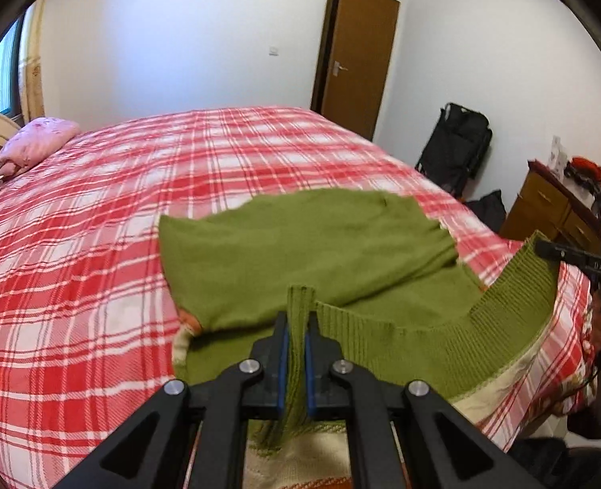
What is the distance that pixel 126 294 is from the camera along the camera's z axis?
0.710 ft

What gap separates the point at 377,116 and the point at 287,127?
224.1 cm

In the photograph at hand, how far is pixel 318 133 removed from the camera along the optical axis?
2.610ft

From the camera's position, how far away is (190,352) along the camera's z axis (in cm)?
17.7

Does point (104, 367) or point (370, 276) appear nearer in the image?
point (104, 367)

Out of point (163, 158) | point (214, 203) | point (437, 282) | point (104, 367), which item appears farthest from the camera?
point (163, 158)

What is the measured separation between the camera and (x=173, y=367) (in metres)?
0.155

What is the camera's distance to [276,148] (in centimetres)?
62.3

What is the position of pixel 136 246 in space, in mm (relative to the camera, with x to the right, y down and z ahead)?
(-222, 1, 277)

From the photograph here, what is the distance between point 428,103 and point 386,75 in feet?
2.124

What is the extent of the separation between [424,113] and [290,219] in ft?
8.016

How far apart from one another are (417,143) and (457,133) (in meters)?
0.630

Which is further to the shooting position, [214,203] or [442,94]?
[442,94]

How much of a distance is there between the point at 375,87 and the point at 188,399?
9.668 ft

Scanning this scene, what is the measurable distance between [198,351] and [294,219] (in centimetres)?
22.5

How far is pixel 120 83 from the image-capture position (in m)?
1.285

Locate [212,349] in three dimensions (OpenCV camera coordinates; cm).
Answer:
(-7.6, 8.9, 18.6)

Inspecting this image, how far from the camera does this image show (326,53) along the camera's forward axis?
1831 mm

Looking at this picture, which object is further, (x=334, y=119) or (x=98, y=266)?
(x=334, y=119)

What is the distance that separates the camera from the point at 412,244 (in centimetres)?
33.5

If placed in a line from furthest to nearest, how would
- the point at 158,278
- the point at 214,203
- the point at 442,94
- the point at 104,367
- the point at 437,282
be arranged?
the point at 442,94 > the point at 214,203 > the point at 437,282 > the point at 158,278 > the point at 104,367

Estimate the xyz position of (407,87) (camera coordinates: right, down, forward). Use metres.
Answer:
(1.151, -1.704, 2.057)

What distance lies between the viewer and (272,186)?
0.444m
